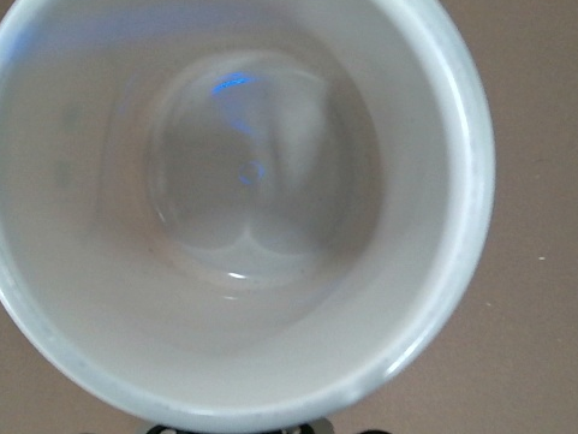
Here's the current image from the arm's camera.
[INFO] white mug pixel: (227, 176)
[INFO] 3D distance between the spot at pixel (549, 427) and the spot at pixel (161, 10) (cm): 20.0
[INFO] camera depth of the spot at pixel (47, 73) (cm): 9.4
